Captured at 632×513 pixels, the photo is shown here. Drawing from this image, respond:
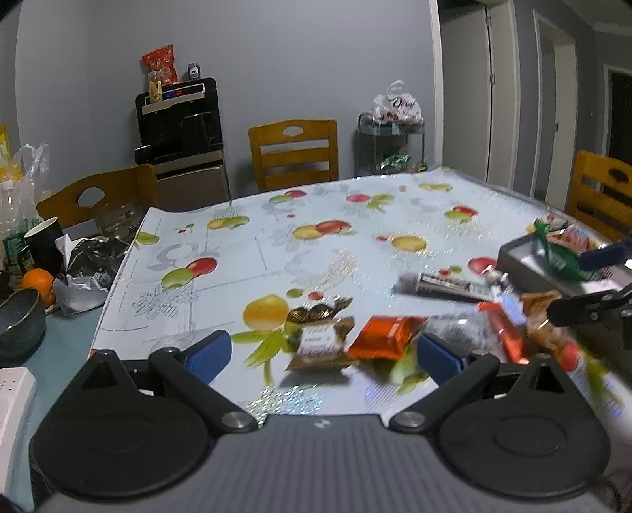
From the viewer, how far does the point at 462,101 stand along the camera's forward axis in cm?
219.1

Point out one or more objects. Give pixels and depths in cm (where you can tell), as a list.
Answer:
- mug (44, 241)
- bowl (16, 316)
- fruit-print cloth (316, 245): 45.6 cm
- black dispenser (178, 126): 113.3 cm
- small brown snack packet (320, 343): 23.9 cm
- orange packet (385, 337): 24.0 cm

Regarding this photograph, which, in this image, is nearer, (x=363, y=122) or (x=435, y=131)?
(x=363, y=122)

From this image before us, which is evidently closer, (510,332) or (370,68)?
(510,332)

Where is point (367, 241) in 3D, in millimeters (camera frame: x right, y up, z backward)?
(73, 34, -455)

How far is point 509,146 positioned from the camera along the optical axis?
1.947m

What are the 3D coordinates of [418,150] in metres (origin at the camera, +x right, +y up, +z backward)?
(0.547, 0.632, -1.487)

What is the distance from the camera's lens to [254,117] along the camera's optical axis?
133.4cm

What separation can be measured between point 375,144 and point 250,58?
793 mm

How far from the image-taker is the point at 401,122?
52.11 inches

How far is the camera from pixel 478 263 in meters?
0.379

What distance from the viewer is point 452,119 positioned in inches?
93.72

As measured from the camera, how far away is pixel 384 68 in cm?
138.2

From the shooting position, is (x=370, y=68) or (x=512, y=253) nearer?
(x=512, y=253)

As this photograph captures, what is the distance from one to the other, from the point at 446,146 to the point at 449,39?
3.726 feet

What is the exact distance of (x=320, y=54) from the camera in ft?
4.130

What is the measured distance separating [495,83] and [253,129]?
83.22 inches

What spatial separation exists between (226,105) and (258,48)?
1.132ft
